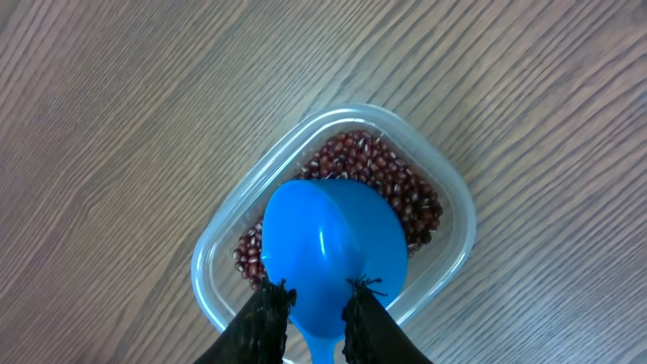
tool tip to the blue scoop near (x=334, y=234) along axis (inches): 2
